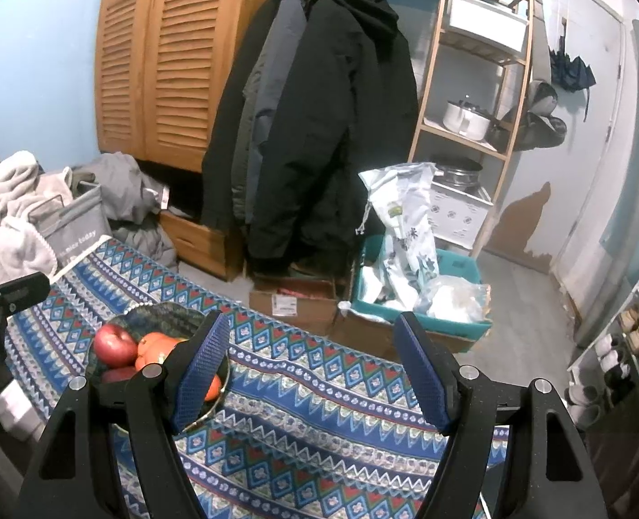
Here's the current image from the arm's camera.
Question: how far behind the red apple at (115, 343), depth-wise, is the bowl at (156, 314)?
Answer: 10.8 cm

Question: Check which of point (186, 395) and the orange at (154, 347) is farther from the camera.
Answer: The orange at (154, 347)

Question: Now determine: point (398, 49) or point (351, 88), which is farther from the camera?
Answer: Point (398, 49)

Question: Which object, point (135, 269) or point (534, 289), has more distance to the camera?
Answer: Point (534, 289)

